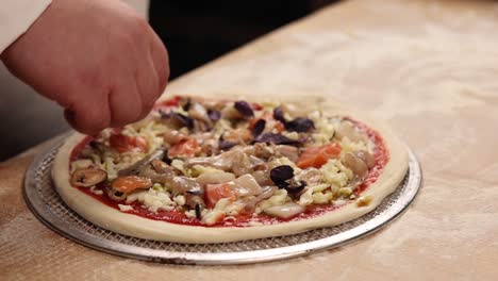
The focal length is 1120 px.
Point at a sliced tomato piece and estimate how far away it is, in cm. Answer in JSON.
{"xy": [318, 155], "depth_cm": 97.8}
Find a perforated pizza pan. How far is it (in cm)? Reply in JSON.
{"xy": [205, 251], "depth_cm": 87.3}
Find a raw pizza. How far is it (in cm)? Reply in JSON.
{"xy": [228, 172], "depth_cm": 95.0}
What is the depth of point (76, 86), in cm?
89.2
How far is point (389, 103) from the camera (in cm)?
117.7
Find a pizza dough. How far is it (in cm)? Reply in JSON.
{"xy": [228, 233], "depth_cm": 87.5}
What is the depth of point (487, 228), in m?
0.915
